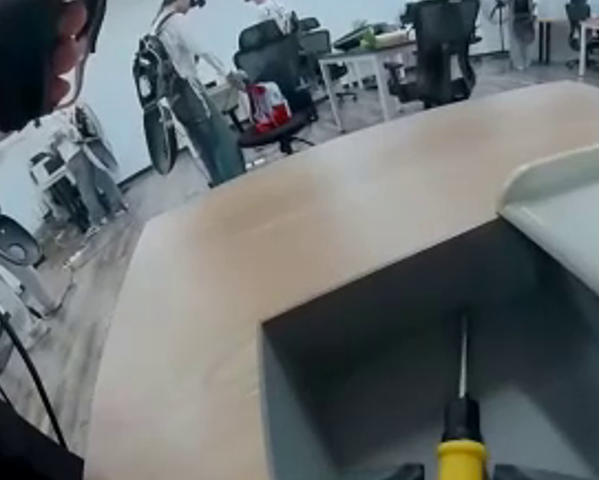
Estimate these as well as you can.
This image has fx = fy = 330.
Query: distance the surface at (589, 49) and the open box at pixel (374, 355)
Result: 549.1cm
